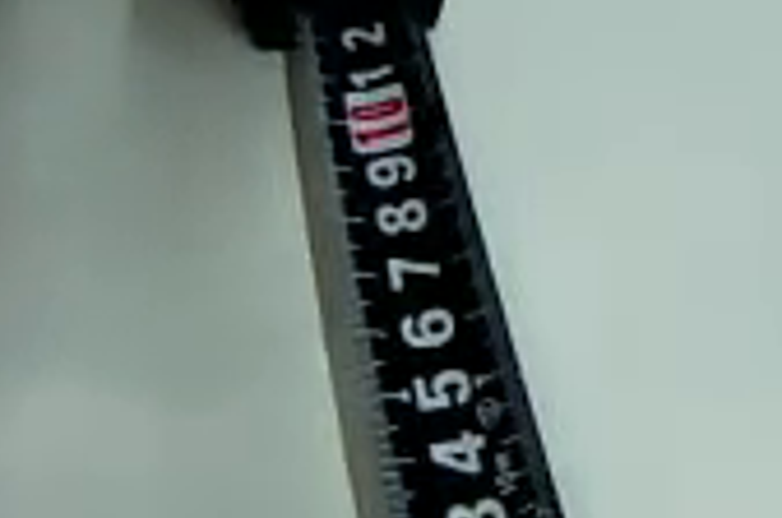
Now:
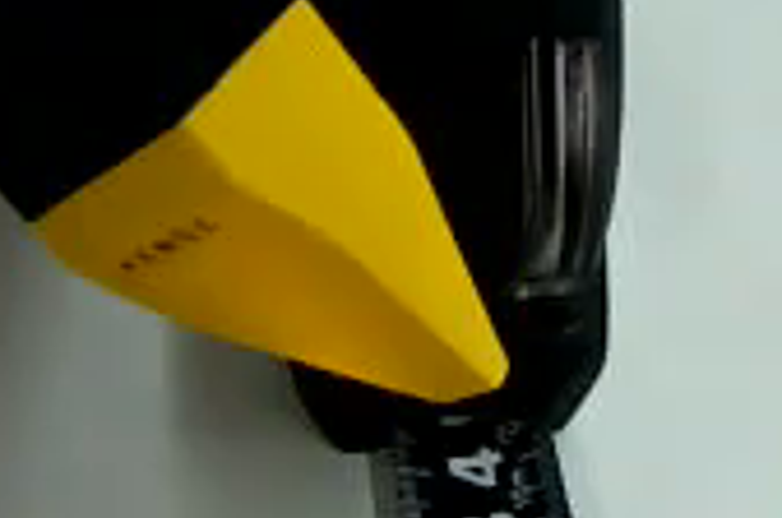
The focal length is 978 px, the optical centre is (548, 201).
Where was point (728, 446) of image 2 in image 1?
[569, 44]
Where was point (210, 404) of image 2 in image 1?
[157, 36]
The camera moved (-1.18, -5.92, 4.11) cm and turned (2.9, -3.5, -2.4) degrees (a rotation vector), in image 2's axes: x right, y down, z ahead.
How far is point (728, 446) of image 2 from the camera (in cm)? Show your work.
Same point in image 1: (569, 44)
Lens distortion: too large to triangulate
Depth ~ 14.9 cm
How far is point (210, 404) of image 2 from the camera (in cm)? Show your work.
Same point in image 1: (157, 36)
Lens distortion: too large to triangulate
Depth ~ 14.8 cm
